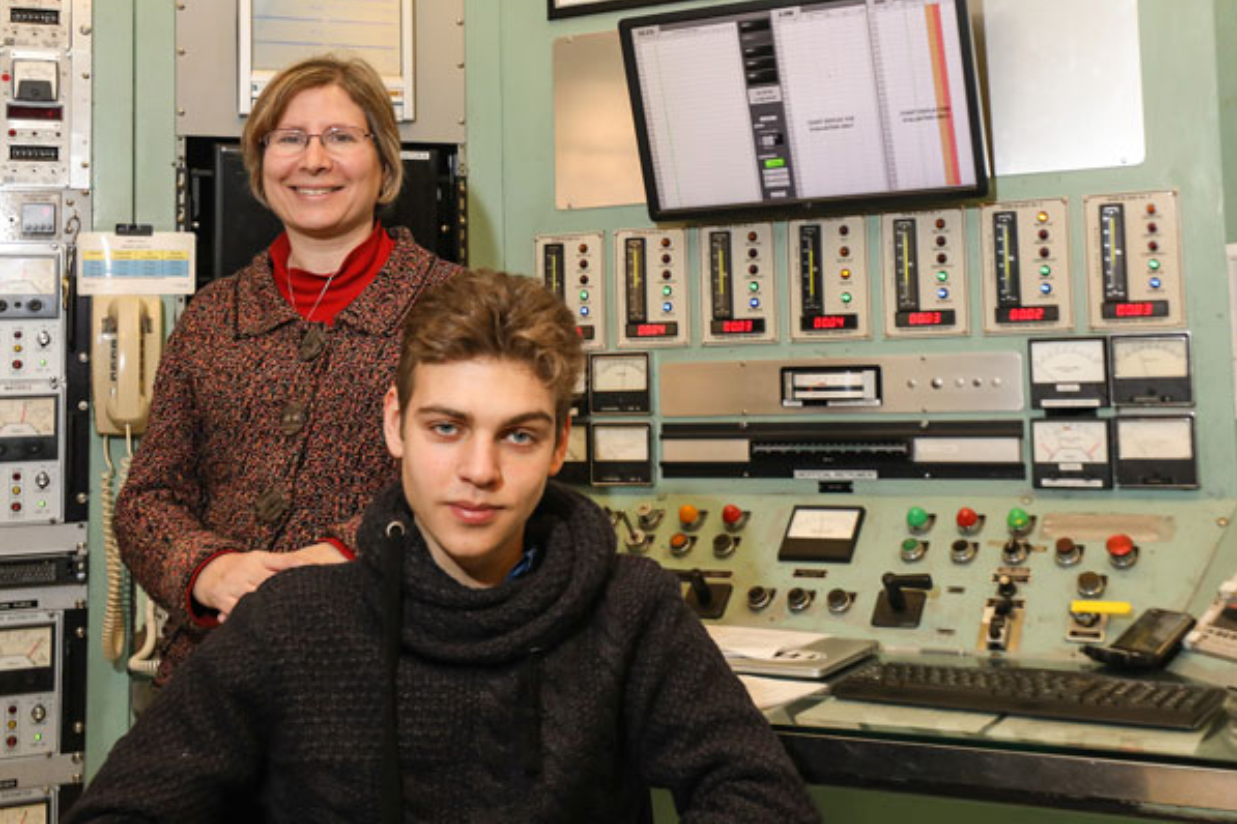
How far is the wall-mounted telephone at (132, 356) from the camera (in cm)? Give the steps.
Opposite edges: (127, 294), (127, 437)
True span across the view: about 30.6 cm
Span in pixels = 437 - 294 = 143 px
Focal length: about 1240 px
Depth = focal length * true span / span in pixels = 1240 * 30.6 / 143 = 265.3 cm
